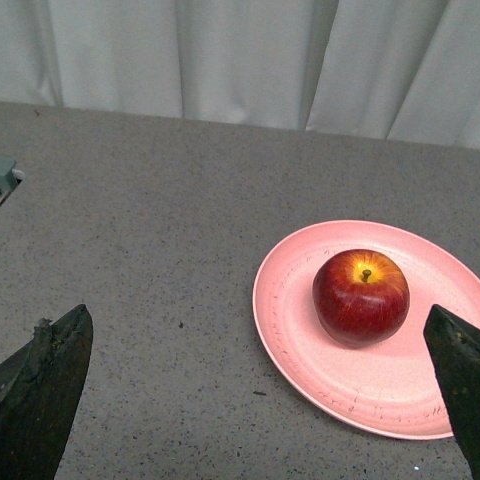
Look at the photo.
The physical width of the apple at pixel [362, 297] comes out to 8 cm.
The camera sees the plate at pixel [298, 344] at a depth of 36 cm.
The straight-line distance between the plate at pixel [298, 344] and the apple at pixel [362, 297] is 8 cm.
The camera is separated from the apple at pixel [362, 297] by 31 cm.
